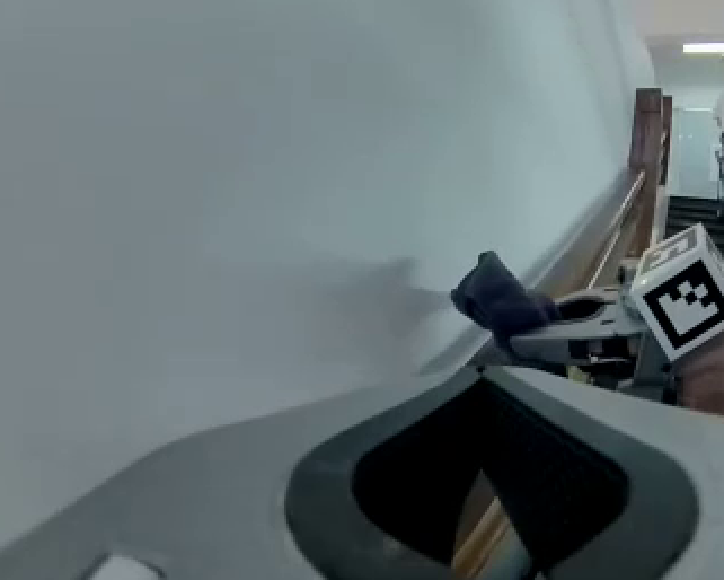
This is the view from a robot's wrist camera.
depth of the cloth at (497,292) - 288 millimeters
closer to viewer point (580,37) vs point (580,461) - point (580,461)
depth gap point (445,283) vs point (215,441) - 312 millimeters
